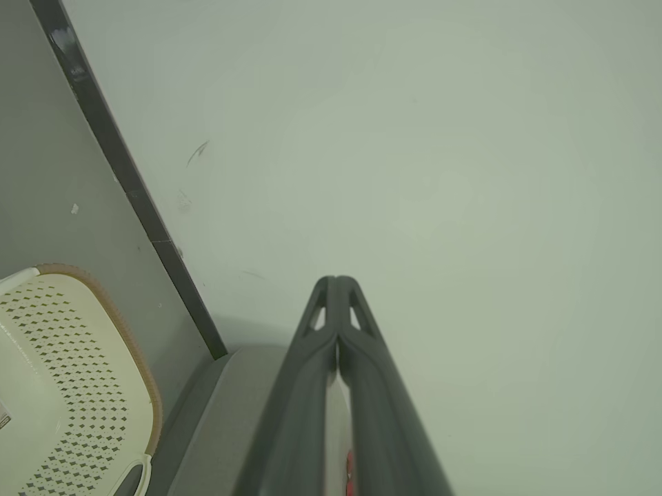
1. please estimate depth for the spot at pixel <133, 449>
44.3 cm
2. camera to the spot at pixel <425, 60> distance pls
43.9 cm
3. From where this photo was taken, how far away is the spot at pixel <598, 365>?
67.0 cm
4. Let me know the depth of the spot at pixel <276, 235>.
63.1 cm
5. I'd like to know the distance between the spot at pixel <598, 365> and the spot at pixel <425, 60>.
68.5 cm
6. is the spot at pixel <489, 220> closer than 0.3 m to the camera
nope
